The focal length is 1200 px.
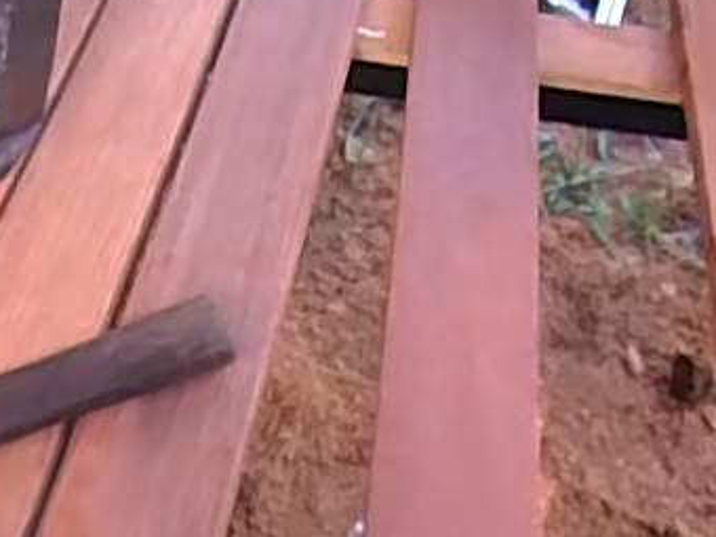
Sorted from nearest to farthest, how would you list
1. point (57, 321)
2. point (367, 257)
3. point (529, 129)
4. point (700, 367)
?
point (57, 321), point (529, 129), point (700, 367), point (367, 257)

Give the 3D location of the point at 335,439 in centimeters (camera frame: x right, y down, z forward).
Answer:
(-2.9, 21.8, 154.8)

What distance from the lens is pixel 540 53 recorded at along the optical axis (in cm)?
85.8

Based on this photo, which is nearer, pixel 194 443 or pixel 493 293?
pixel 194 443

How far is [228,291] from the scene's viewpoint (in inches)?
27.09

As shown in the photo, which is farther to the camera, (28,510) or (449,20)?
(449,20)

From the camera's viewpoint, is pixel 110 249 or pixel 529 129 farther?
pixel 529 129

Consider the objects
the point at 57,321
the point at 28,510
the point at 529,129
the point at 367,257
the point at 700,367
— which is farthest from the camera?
the point at 367,257

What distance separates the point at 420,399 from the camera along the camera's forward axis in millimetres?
672

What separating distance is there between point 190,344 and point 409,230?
15.5 centimetres

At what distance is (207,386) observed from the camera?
0.652 meters

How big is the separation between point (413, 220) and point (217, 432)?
0.179m

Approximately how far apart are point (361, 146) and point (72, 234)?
3.903 feet

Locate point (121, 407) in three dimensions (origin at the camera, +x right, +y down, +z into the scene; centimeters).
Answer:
(-12.7, 7.5, 63.8)

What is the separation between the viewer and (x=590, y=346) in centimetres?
163.4

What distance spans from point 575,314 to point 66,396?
3.728ft

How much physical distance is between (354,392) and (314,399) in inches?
2.48

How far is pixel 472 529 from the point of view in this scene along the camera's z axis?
621 millimetres

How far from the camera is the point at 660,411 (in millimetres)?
1566

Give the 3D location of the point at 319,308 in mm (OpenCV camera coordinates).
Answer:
(-54, 55, 1657)

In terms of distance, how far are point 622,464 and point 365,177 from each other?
0.586 metres

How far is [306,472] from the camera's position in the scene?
1.511 metres

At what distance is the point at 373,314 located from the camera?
1.692 meters
